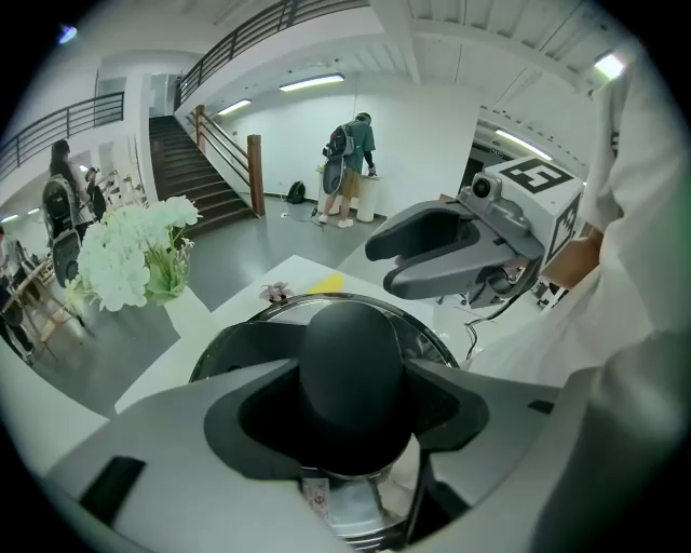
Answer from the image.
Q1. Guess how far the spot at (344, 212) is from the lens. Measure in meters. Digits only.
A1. 2.278

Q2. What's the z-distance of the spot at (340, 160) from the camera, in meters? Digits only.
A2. 1.844

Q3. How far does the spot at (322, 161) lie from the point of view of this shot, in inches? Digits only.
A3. 108.6

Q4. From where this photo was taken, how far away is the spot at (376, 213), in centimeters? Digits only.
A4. 292.5

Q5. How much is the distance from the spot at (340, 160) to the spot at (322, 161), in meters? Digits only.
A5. 1.254

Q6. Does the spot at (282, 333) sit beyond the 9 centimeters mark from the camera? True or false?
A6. true

